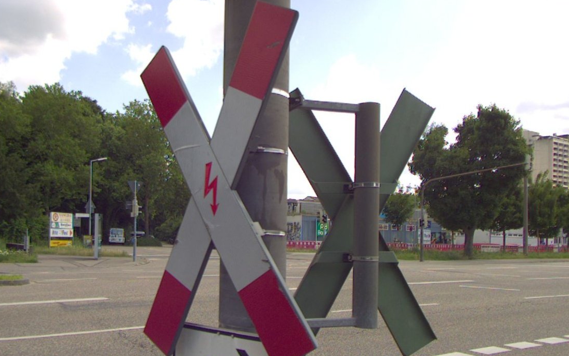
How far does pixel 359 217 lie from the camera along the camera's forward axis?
2319 mm

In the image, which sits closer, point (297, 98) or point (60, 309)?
point (297, 98)

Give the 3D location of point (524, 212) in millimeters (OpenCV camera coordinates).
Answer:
(22166, 3268, 51205)

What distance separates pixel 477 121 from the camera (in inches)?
1677

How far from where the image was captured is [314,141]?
2452mm

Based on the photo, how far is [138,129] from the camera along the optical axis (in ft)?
195

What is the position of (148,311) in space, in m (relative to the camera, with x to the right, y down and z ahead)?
(-2.22, 2.09, 7.95)

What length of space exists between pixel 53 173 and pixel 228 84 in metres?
51.7

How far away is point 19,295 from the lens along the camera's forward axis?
903cm

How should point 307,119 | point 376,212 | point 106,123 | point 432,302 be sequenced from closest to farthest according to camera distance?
1. point 376,212
2. point 307,119
3. point 432,302
4. point 106,123

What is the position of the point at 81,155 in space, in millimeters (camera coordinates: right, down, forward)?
(-21603, -2450, 52367)

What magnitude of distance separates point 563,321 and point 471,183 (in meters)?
38.9

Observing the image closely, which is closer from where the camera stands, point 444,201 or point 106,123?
point 444,201

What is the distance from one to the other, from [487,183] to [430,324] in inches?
1487

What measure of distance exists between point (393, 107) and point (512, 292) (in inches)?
457

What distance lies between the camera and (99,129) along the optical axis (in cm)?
5927

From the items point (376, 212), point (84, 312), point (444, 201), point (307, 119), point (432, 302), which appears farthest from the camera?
point (444, 201)

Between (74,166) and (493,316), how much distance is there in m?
55.1

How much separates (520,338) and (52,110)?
177 ft

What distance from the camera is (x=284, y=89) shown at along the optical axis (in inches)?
88.9

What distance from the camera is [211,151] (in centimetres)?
185

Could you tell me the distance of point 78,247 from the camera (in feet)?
101

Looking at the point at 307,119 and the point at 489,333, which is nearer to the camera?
the point at 307,119
